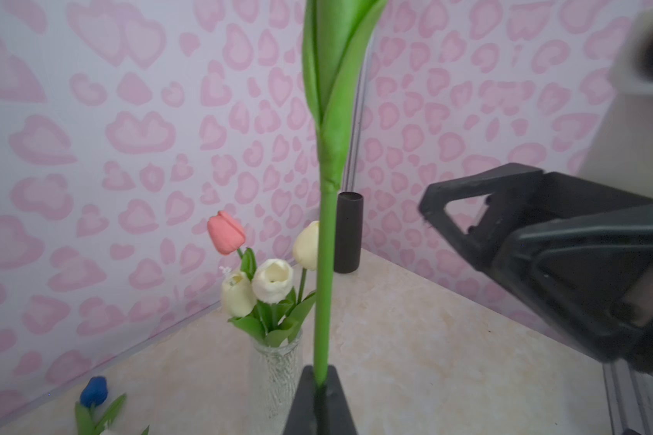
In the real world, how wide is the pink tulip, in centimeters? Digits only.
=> 3.5
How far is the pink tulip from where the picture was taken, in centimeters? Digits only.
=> 29.2
